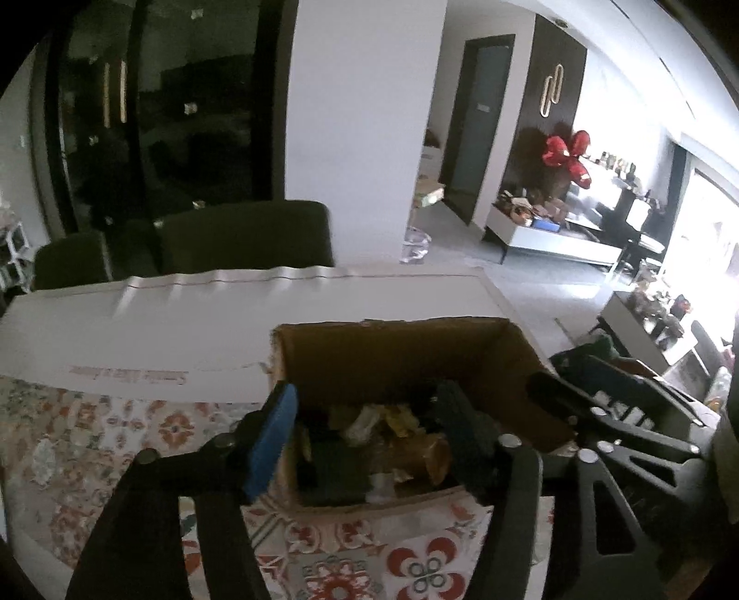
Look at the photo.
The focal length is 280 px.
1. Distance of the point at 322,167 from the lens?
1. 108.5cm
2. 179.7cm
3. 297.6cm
1. 108.5cm
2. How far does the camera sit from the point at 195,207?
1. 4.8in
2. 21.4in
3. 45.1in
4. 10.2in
3. 45.1in
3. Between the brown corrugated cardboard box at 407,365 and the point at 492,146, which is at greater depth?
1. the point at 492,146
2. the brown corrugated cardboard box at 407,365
1. the point at 492,146
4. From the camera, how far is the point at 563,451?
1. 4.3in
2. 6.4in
2. 6.4in
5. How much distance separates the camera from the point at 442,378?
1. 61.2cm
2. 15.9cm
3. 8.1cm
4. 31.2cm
4. 31.2cm
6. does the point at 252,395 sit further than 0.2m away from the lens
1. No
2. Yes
2. Yes
